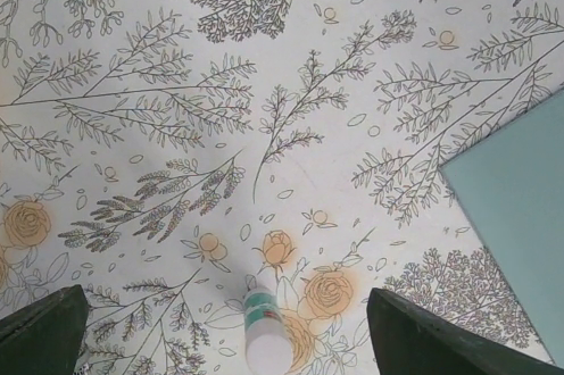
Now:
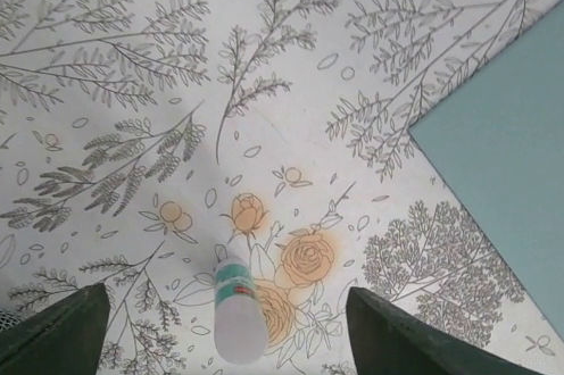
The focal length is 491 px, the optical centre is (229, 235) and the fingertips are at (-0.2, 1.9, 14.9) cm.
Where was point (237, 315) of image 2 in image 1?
[264, 337]
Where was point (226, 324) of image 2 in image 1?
[254, 345]
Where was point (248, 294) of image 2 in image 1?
[276, 319]
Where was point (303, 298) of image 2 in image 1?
[322, 329]
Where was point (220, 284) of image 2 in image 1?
[249, 309]
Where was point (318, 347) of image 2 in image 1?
out of view
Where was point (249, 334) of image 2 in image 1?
[275, 355]
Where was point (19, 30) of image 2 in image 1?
[92, 77]
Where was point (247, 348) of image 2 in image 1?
[273, 364]
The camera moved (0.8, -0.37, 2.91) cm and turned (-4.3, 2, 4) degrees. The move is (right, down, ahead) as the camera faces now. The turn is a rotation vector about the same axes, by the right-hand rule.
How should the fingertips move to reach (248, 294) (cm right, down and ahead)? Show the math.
In image 1: (276, 319)
Lens distortion: small
Corrected for the turn = (276, 319) rotated by (4.3, -2, -4) degrees = (263, 278)
Shift in y = 278 − 294 = -16 px
Pixels from centre = 278 − 235 = 43 px
Depth = (focal length × move down − pixels from centre × move ahead) ÷ shift = (491 × (-0.37) − 43 × 2.91) ÷ (-16) = (-181.67 − 125.13) ÷ (-16) = -306.8 ÷ (-16) = 19.2 cm
Right of the camera = (x − centre x) × depth ÷ focal length = (248 − 229) × 19.2 ÷ 491 = 0.7 cm
Down from the camera = (y − centre y) × depth ÷ focal length = (294 − 235) × 19.2 ÷ 491 = 2.3 cm
From the fingertips = (right, down, depth) − fingertips = (0.7, 2.3, 19.2) − (-0.2, 1.9, 14.9) = (0.9, 0.4, 4.3) cm
Between the fingers? no
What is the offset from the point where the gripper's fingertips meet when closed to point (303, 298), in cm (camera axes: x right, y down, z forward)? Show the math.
In image 1: (322, 329)
Lens distortion: small
Corrected for the turn = (322, 329) rotated by (4.3, -2, -4) degrees = (308, 285)
Shift in y = 285 − 298 = -13 px
Pixels from centre = 285 − 235 = 50 px
Depth = (focal length × move down − pixels from centre × move ahead) ÷ shift = (491 × (-0.37) − 50 × 2.91) ÷ (-13) = (-181.67 − 145.5) ÷ (-13) = -327.17 ÷ (-13) = 25.2 cm
Right of the camera = (x − centre x) × depth ÷ focal length = (303 − 229) × 25.2 ÷ 491 = 3.8 cm
Down from the camera = (y − centre y) × depth ÷ focal length = (298 − 235) × 25.2 ÷ 491 = 3.2 cm
From the fingertips = (right, down, depth) − fingertips = (3.8, 3.2, 25.2) − (-0.2, 1.9, 14.9) = (4.0, 1.3, 10.3) cm
Between the fingers? no
